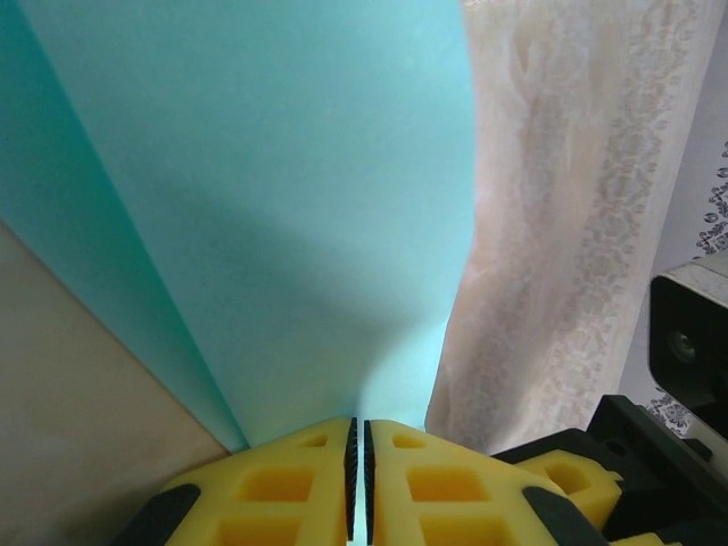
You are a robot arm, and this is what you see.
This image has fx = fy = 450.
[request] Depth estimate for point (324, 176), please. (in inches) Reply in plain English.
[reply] The camera is separated from point (324, 176) by 3 in.
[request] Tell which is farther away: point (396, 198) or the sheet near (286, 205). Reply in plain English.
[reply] Of point (396, 198) and the sheet near (286, 205), the camera is farther from point (396, 198).
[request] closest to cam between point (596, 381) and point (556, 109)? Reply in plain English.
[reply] Of point (596, 381) and point (556, 109), the shallower in depth is point (556, 109).
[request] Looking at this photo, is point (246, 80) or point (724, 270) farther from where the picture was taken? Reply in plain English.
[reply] Measured from the camera, the farther of point (246, 80) and point (724, 270) is point (724, 270).
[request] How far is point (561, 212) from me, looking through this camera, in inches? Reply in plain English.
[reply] The depth at point (561, 212) is 8 in.
